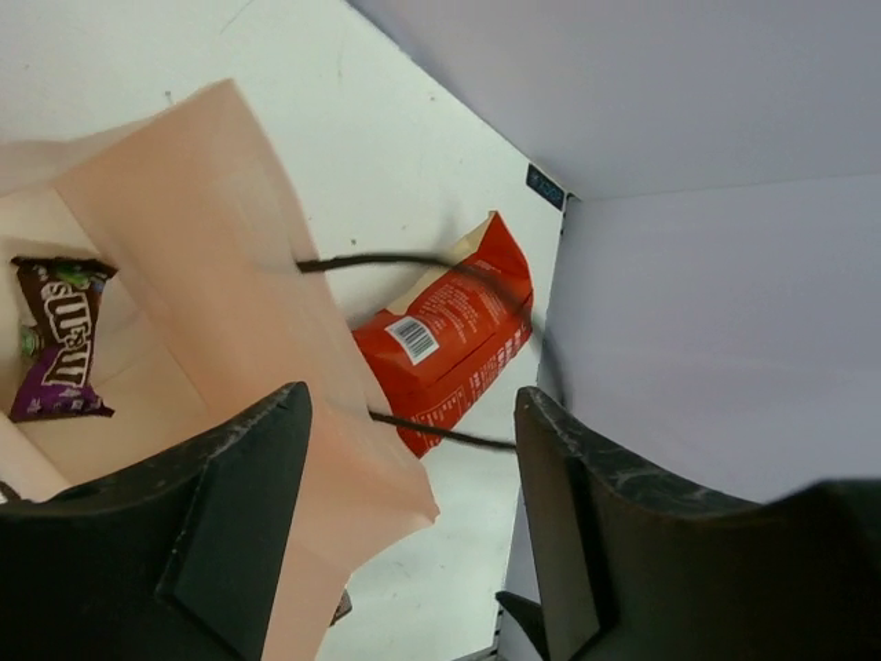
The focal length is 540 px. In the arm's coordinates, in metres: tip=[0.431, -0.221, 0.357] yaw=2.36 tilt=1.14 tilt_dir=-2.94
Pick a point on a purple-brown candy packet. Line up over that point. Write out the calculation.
Purple-brown candy packet: pixel (58, 339)
Going straight down, the gripper lands at: (58, 352)
Offset right in the image ≈ 0.000 m
Offset up in the image ≈ 0.008 m
Image right, in the arm's axes = (cos(yaw), sin(yaw)) = (cos(2.36), sin(2.36)) = (-0.710, 0.704)
Image up, in the arm's axes = (-sin(yaw), cos(yaw)) = (-0.704, -0.710)
Move = offset right × image right + offset up × image up = 0.000 × (-0.710, 0.704) + 0.008 × (-0.704, -0.710) = (-0.006, -0.006) m
Target = tip + move = (0.431, -0.221) + (-0.006, -0.006) = (0.425, -0.227) m
Distance to move = √((-0.006)² + (-0.006)²) = 0.008 m
Lined up before moving (within 0.02 m)? 0.008 < 0.02, so yes
